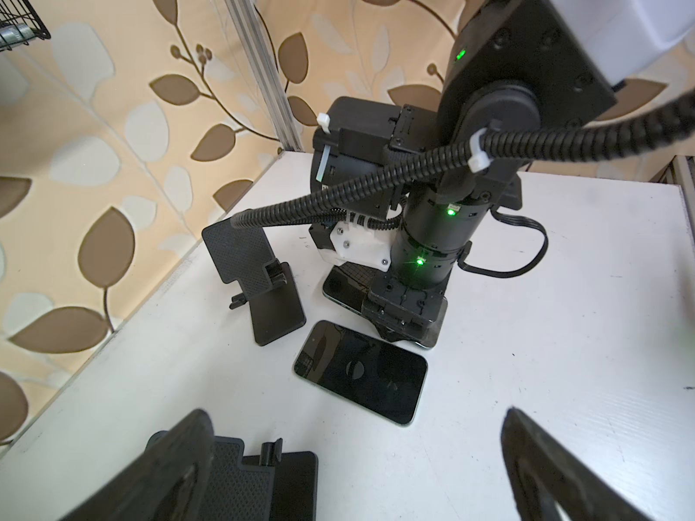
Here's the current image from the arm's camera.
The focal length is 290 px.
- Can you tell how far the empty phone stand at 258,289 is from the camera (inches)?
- 14.3 in
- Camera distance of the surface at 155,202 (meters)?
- 0.510 m
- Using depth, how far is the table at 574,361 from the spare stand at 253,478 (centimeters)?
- 31.8 cm
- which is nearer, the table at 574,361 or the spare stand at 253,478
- the spare stand
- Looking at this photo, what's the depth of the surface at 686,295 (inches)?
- 11.8 in
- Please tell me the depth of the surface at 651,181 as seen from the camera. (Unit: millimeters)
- 452 mm
